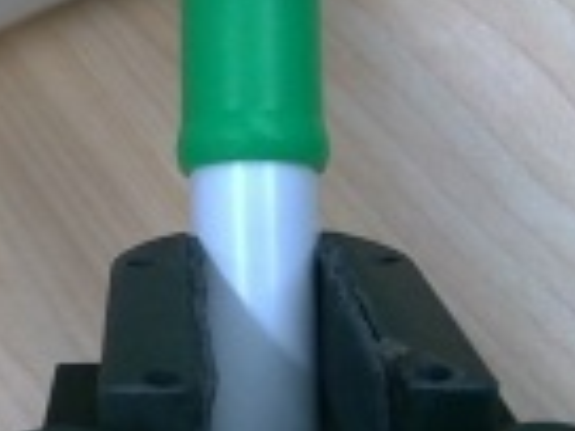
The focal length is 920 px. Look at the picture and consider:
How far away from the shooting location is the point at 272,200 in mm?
95

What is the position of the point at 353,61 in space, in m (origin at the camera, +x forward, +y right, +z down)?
(0.183, 0.012, -0.030)

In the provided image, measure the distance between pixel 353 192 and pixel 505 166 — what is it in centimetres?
2.9

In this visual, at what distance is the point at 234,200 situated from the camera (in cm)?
9.4

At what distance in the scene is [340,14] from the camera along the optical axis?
185mm

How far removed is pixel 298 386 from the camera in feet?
0.306

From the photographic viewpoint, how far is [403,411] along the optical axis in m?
0.072

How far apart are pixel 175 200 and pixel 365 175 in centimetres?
3.6

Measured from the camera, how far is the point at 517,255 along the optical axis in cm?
17.4

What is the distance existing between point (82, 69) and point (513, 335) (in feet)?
0.315

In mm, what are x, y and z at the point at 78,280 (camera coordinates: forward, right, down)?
(170, -40, 12)

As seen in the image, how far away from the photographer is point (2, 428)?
162 millimetres

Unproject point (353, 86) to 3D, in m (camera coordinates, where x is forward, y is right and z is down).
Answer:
(0.181, 0.012, -0.025)

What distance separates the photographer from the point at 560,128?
0.592 feet

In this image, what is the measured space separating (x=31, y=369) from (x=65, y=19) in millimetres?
71

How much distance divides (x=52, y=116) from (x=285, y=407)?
0.343ft

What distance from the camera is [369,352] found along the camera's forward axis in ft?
0.254

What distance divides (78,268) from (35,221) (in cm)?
1.2
